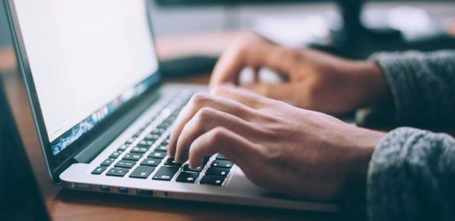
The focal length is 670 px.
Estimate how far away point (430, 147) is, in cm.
53.7
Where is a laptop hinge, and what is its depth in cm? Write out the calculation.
Position in the image: (114, 130)
Edge pixels: (76, 161), (160, 90)
Apparent size = √((160 - 76)² + (161 - 90)²) = 110 px
Physical size ≈ 11.0 cm
Distance from the camera = focal length × physical size / apparent size = 670 × 11.0 / 110 = 67.0 cm
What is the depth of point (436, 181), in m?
0.518
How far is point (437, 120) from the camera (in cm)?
72.4
